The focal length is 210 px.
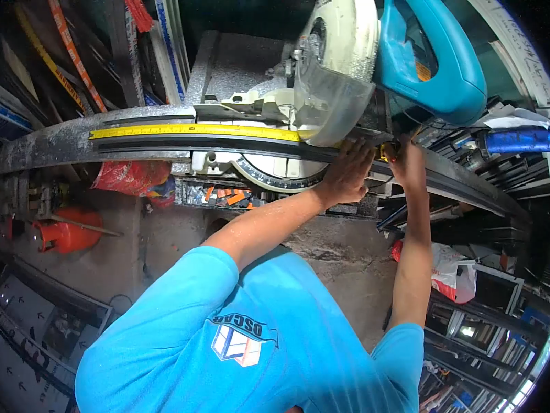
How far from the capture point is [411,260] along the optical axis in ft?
1.118

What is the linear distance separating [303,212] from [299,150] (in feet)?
0.581

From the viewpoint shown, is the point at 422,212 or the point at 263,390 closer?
the point at 263,390

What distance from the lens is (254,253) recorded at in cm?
32.4

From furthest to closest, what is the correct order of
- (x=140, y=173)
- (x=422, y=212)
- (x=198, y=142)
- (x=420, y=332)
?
1. (x=140, y=173)
2. (x=198, y=142)
3. (x=422, y=212)
4. (x=420, y=332)

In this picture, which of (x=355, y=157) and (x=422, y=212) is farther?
(x=355, y=157)

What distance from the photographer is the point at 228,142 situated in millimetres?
455

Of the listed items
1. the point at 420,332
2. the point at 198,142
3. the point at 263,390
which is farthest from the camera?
the point at 198,142

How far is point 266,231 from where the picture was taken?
32.6cm

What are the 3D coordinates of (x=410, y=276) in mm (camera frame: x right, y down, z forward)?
(266, 128, 331)

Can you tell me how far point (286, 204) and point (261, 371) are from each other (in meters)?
0.269

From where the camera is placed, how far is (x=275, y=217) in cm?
33.9

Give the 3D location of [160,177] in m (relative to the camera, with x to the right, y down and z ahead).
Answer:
(-0.563, -0.154, 0.933)

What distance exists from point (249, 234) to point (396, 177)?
320mm

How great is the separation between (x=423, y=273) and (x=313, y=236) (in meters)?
1.124

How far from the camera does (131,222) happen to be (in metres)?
1.198

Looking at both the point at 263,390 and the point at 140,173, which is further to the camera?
the point at 140,173

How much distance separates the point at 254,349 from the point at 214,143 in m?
0.419

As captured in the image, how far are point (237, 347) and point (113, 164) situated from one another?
0.858 m

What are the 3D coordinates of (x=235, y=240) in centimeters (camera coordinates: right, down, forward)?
(-5.5, 4.7, 29.0)

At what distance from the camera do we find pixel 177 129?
41.2 centimetres

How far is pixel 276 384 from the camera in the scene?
0.480 ft

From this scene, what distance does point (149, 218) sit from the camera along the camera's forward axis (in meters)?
1.257
